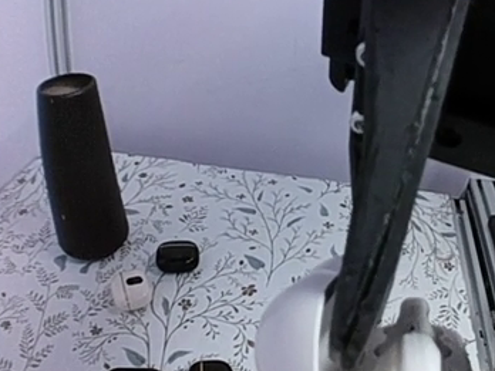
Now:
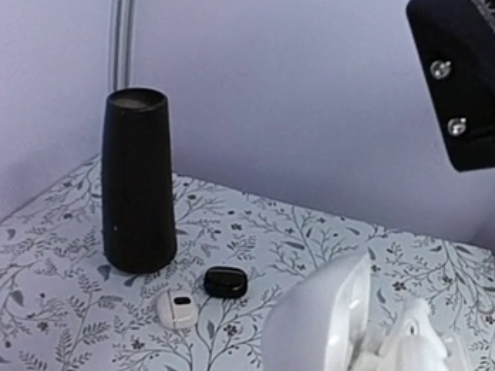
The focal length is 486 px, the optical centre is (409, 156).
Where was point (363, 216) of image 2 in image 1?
[315, 173]
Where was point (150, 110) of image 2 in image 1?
[78, 94]
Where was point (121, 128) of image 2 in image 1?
[54, 116]
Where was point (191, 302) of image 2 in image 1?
[143, 280]
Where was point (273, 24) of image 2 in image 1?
out of view
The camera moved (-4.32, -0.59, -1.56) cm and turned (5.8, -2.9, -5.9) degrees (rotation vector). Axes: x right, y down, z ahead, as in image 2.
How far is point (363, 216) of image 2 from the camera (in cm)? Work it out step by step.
Same point in image 1: (315, 173)
Lens distortion: small
With the camera's turn undone = (315, 173) rotated by (-5.8, 2.9, 5.9) degrees = (336, 214)
Parallax in x = 336 - 363 = -27 px
Pixels from centre = 336 - 409 = -73 px
Depth = (focal length * move right - pixels from centre * move ahead) / parallax = (486 * (-4.32) - (-73) * (-1.56)) / (-27) = (-2099.52 - 113.88) / (-27) = -2213.4 / (-27) = 82.0 cm
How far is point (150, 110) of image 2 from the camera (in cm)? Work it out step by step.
Same point in image 1: (78, 94)
Lens distortion: too large to triangulate
Estimated depth ≈ 45.8 cm
